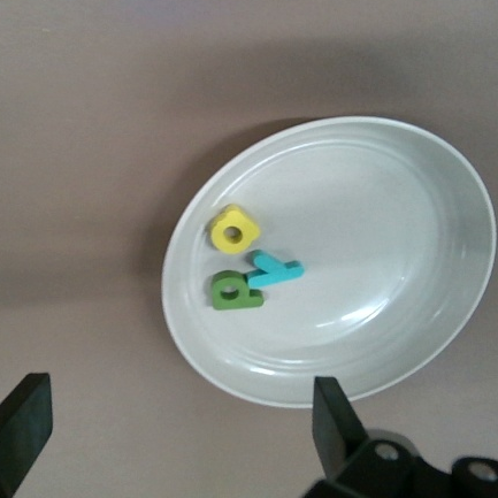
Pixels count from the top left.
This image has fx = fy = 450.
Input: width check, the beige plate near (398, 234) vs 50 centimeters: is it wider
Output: no
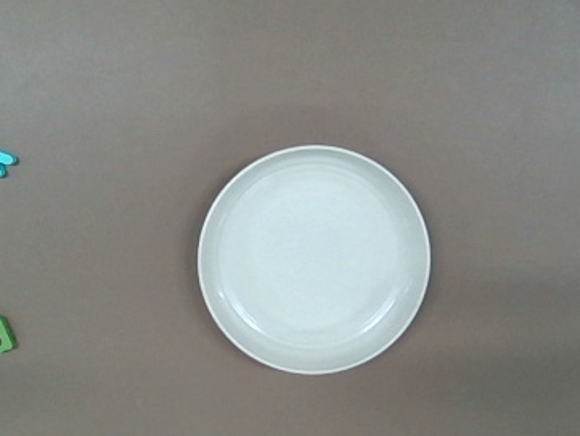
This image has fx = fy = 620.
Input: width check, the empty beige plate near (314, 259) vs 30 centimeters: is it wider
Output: no
